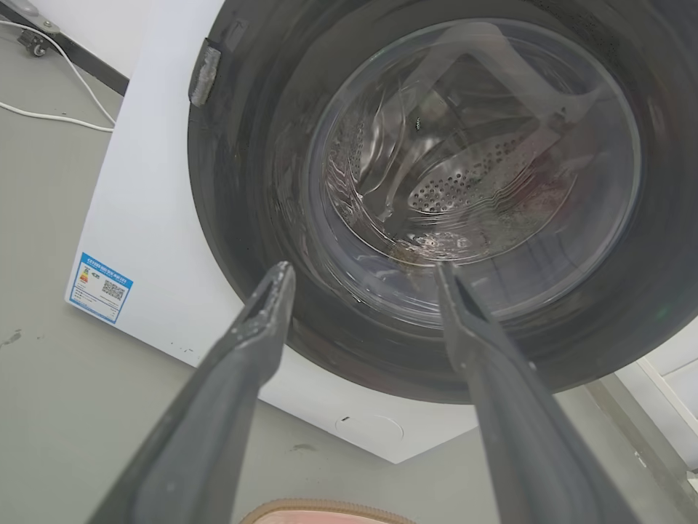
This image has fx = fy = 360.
1. How far from the camera would you say point (286, 57) is?
about 27.1 centimetres
2. Could you figure out which of point (193, 167) and point (357, 485) is farther away?
point (357, 485)
3. Give me the range from the camera to point (390, 67).
about 29.9 centimetres
4. Along the viewing direction, how far away is point (648, 244)?
about 30.8 centimetres
5. How long would a straight line from point (648, 244) to point (390, 67) be?
about 28.5 centimetres
6. Please estimate how far point (302, 128) lies from point (286, 57).
about 6.2 centimetres
7. What's the distance to point (302, 128) from the camera position?
about 32.0 centimetres
8. Guess how far point (354, 70) is from the lens.
about 29.0 centimetres
